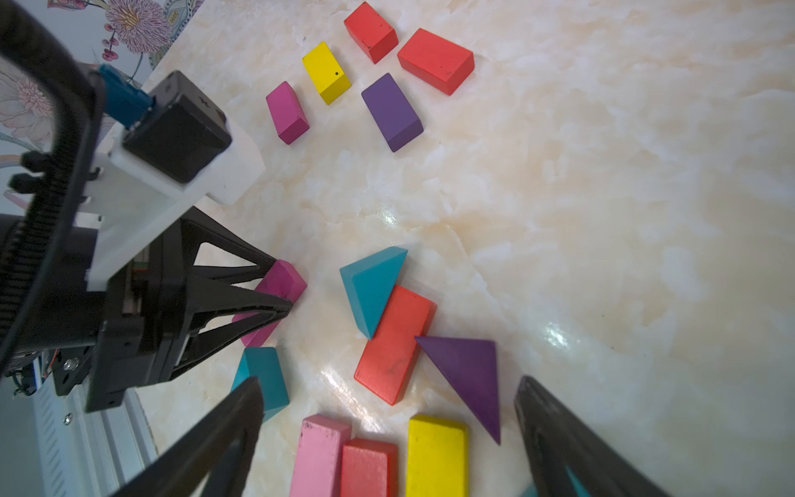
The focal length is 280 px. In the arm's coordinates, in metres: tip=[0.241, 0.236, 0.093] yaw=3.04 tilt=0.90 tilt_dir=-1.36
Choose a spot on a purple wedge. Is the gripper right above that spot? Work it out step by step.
Purple wedge: at (468, 375)
Going straight down, the gripper lands at: (439, 380)
Gap right in the picture ≈ 0.021 m
Gap up in the picture ≈ 0.004 m
Picture right, in the arm's axes = (cos(yaw), sin(yaw)) = (cos(3.04), sin(3.04)) = (-0.995, 0.101)
Picture up, in the arm's axes = (-sin(yaw), cos(yaw)) = (-0.101, -0.995)
Move = gap right * picture right + gap up * picture up = 0.021 * (-0.995, 0.101) + 0.004 * (-0.101, -0.995) = (-0.021, -0.002) m
Goal = tip + move = (0.241, 0.236) + (-0.021, -0.002) = (0.220, 0.234) m
Distance to move = sqrt((-0.021)^2 + (-0.002)^2) = 0.021 m
Lined up (within 0.02 m)? 0.021 >= 0.02, so no
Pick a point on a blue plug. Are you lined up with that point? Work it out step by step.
Blue plug: at (123, 100)
Going straight down, the gripper lands at: (439, 380)
Gap right in the picture ≈ -0.070 m
Gap up in the picture ≈ 0.084 m
Picture right, in the arm's axes = (cos(yaw), sin(yaw)) = (cos(3.04), sin(3.04)) = (-0.995, 0.101)
Picture up, in the arm's axes = (-sin(yaw), cos(yaw)) = (-0.101, -0.995)
Move = gap right * picture right + gap up * picture up = -0.070 * (-0.995, 0.101) + 0.084 * (-0.101, -0.995) = (0.061, -0.091) m
Goal = tip + move = (0.241, 0.236) + (0.061, -0.091) = (0.302, 0.145) m
Distance to move = sqrt(0.061^2 + (-0.091)^2) = 0.110 m
Lined up (within 0.02 m)? 0.110 >= 0.02, so no
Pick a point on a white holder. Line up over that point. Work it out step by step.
White holder: at (141, 193)
Going straight down, the gripper lands at: (439, 380)
Gap right in the picture ≈ -0.093 m
Gap up in the picture ≈ 0.069 m
Picture right, in the arm's axes = (cos(yaw), sin(yaw)) = (cos(3.04), sin(3.04)) = (-0.995, 0.101)
Picture up, in the arm's axes = (-sin(yaw), cos(yaw)) = (-0.101, -0.995)
Move = gap right * picture right + gap up * picture up = -0.093 * (-0.995, 0.101) + 0.069 * (-0.101, -0.995) = (0.086, -0.078) m
Goal = tip + move = (0.241, 0.236) + (0.086, -0.078) = (0.327, 0.158) m
Distance to move = sqrt(0.086^2 + (-0.078)^2) = 0.116 m
Lined up before moving (within 0.02 m)? 0.116 >= 0.02, so no
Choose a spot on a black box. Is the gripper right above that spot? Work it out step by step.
Black box: at (176, 129)
Going straight down, the gripper lands at: (439, 380)
Gap right in the picture ≈ -0.059 m
Gap up in the picture ≈ 0.080 m
Picture right, in the arm's axes = (cos(yaw), sin(yaw)) = (cos(3.04), sin(3.04)) = (-0.995, 0.101)
Picture up, in the arm's axes = (-sin(yaw), cos(yaw)) = (-0.101, -0.995)
Move = gap right * picture right + gap up * picture up = -0.059 * (-0.995, 0.101) + 0.080 * (-0.101, -0.995) = (0.051, -0.086) m
Goal = tip + move = (0.241, 0.236) + (0.051, -0.086) = (0.292, 0.150) m
Distance to move = sqrt(0.051^2 + (-0.086)^2) = 0.100 m
Lined up (within 0.02 m)? 0.100 >= 0.02, so no
